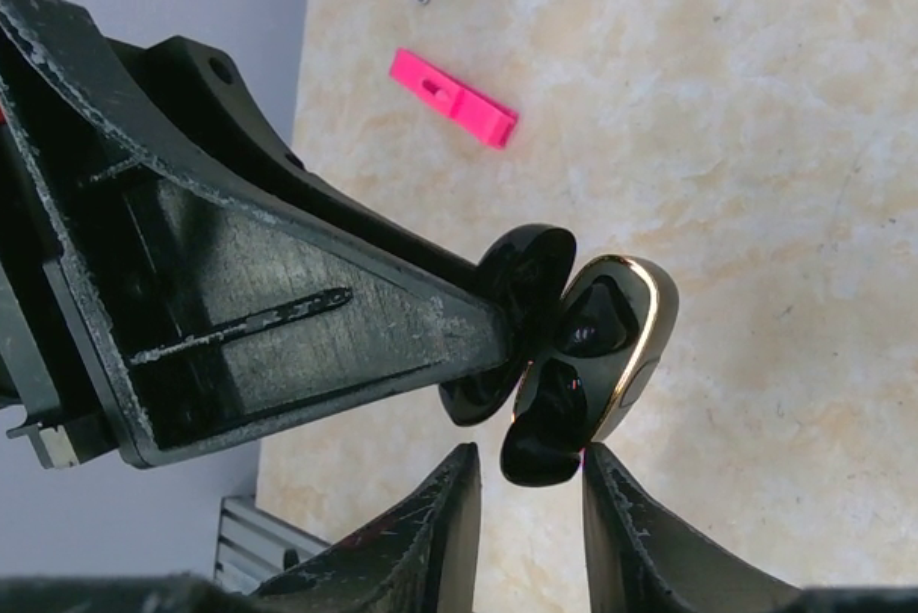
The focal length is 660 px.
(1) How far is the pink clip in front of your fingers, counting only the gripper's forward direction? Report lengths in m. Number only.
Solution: 0.357
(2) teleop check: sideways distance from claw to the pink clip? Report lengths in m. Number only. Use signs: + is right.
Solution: -0.038
